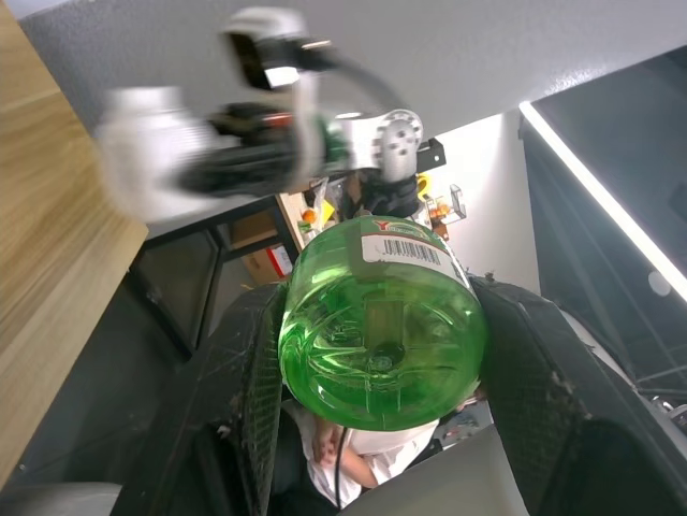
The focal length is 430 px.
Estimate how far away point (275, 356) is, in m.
0.085
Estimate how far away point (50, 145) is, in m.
0.429
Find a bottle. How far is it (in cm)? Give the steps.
Location: (382, 338)
Endpoints: (285, 307), (484, 342)
Span in the image = √((484 - 285)² + (342 - 307)²) = 202 px
Physical span ≈ 4.0 cm
Depth = focal length · physical span / span in the image = 430 · 4.0 / 202 = 8.5 cm
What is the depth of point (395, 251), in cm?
8.5
